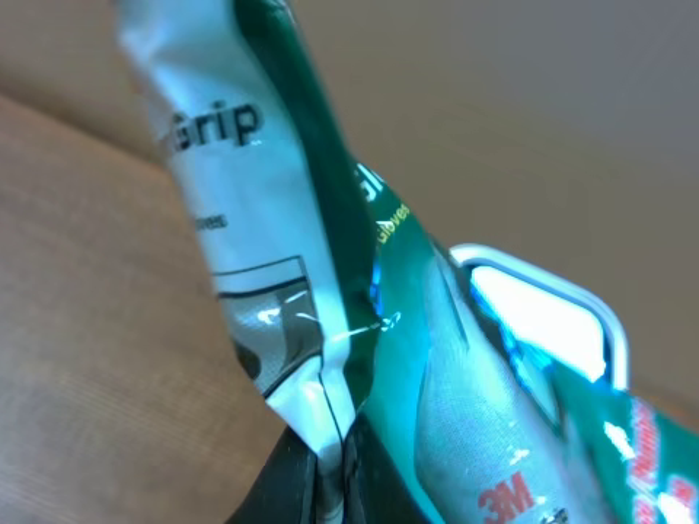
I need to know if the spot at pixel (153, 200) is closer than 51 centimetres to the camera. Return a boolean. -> true
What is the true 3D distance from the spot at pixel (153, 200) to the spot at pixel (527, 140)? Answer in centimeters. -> approximately 23.5 centimetres
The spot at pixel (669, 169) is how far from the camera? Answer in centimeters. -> approximately 25.2 centimetres
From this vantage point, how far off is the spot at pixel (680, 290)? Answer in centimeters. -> approximately 28.6 centimetres
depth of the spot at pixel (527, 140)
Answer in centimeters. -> approximately 26.3 centimetres
